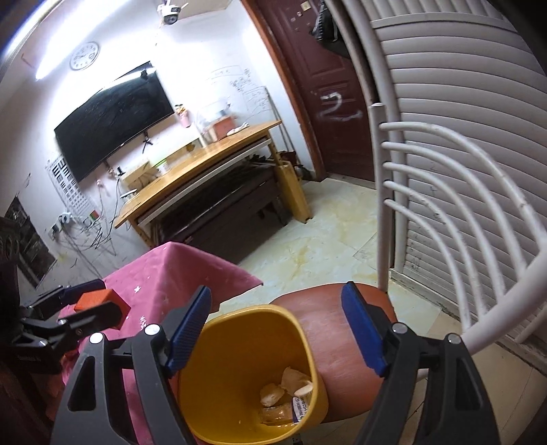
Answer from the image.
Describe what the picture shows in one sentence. A tilted view of a room shows black gripper fingers in front of a yellow bowl holding a few small items, with a pink-covered table, a reddish-brown seat, a wall-mounted screen and a dark door around it.
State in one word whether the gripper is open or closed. Open
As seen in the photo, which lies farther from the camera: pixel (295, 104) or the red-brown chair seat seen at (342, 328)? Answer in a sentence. Ranking pixel (295, 104) and the red-brown chair seat seen at (342, 328) by depth, the farther comes out as pixel (295, 104).
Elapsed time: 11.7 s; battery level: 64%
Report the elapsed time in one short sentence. The elapsed time is 11.7 s.
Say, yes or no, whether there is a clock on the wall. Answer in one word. Yes
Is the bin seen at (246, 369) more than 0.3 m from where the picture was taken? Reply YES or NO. YES
